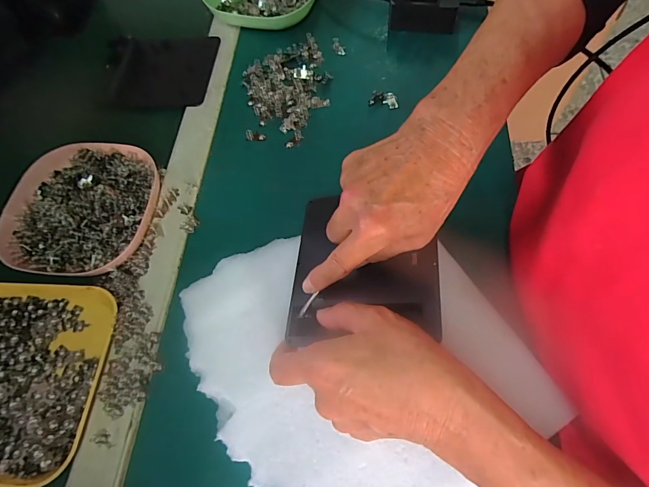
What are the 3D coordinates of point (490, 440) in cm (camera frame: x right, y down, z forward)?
(8.6, 10.2, 19.9)

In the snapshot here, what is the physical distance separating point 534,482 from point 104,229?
0.36 m

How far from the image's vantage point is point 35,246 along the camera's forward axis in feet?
1.12

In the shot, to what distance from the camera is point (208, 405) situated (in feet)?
0.94

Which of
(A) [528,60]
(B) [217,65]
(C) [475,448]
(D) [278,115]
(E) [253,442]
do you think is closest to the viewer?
(C) [475,448]

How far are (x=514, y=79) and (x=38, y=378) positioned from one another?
0.42 m

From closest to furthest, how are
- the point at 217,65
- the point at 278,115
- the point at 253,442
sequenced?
the point at 253,442
the point at 278,115
the point at 217,65

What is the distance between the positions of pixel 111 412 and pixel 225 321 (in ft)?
0.34

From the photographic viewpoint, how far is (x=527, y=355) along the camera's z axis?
287mm

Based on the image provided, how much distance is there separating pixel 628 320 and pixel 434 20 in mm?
383

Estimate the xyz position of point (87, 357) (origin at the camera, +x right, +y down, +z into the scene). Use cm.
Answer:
(-19.4, 9.3, 31.9)

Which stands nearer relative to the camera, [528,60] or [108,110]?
[528,60]

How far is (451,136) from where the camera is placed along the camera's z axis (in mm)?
240

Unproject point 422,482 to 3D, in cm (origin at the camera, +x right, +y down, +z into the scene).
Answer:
(6.4, 15.6, 25.2)

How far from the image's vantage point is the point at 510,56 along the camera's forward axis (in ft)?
0.79

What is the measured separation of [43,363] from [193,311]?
5.14 inches

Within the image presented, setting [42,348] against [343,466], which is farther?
[42,348]

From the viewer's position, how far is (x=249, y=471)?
26.5 centimetres

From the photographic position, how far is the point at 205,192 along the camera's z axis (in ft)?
1.23

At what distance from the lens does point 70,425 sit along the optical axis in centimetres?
29.5

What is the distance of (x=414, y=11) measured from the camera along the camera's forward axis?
1.402 ft

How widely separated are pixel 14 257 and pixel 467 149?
15.24 inches

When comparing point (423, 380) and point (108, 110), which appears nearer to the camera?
point (423, 380)
